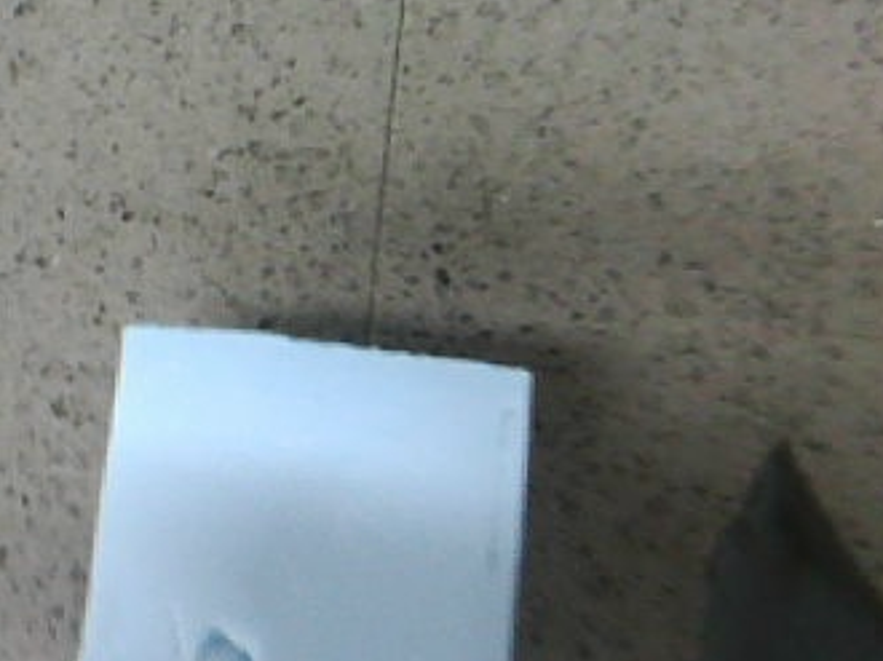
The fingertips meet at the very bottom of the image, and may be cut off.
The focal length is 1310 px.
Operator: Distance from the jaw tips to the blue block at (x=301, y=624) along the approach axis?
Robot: 6 cm
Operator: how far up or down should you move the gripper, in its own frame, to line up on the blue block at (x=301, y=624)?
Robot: down 4 cm
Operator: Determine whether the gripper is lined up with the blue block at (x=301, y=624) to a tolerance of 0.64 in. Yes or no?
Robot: no
